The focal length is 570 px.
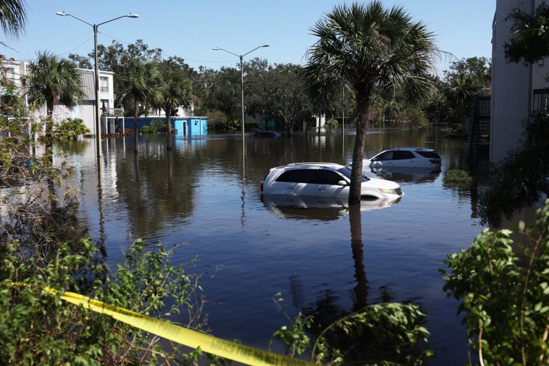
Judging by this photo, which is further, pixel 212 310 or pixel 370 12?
pixel 370 12

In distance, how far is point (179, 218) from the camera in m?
18.6

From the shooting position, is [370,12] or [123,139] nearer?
[370,12]

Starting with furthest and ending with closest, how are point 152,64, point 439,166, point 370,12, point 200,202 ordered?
point 152,64 > point 439,166 > point 200,202 > point 370,12

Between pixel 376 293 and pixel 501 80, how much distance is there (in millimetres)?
20277

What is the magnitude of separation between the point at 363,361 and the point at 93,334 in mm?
4286

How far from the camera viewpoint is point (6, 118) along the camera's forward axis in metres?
8.20

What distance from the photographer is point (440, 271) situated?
15.1 feet

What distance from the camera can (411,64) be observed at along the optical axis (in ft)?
61.6

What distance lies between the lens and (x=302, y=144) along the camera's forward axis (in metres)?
61.1

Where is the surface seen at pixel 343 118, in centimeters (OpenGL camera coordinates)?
(828, 783, -6925)

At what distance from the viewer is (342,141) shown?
209 feet

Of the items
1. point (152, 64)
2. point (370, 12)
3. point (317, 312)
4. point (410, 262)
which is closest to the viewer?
point (317, 312)

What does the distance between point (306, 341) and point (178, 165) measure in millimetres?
32472

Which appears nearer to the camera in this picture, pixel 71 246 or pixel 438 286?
pixel 438 286

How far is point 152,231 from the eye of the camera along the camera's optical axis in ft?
54.1

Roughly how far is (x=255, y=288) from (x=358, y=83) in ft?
33.1

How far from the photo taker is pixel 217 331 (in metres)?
9.16

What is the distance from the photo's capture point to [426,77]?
1909 cm

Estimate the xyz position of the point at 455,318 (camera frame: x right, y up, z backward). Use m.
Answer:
(3.02, -2.27, -9.61)

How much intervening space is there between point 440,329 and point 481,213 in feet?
6.81

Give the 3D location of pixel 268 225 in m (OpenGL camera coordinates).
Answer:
(-0.19, -1.30, -17.53)

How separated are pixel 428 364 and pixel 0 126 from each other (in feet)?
21.9
